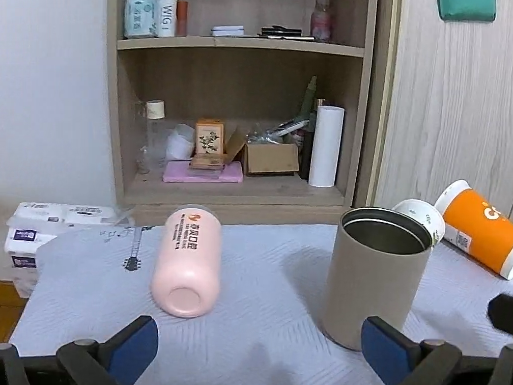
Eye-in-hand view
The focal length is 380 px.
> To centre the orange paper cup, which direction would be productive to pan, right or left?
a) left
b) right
b
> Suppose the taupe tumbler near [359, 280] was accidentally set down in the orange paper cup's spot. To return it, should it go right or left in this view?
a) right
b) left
b
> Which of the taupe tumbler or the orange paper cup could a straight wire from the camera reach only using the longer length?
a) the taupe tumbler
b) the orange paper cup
b
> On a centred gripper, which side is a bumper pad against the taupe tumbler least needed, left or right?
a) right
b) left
b
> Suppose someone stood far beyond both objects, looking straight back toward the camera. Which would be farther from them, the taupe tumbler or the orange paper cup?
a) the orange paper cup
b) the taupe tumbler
b
